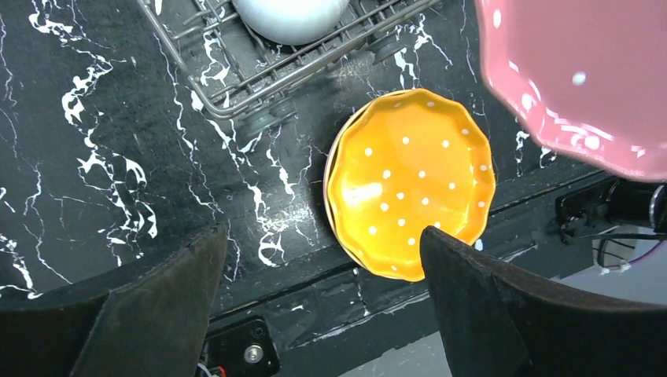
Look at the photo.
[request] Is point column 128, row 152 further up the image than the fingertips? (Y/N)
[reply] Y
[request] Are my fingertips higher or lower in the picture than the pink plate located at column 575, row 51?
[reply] Lower
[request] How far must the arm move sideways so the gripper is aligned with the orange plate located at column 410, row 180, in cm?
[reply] Right 9.1 cm
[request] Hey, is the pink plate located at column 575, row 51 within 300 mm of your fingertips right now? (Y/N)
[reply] Y
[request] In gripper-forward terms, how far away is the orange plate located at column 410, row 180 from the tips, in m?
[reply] 0.159 m
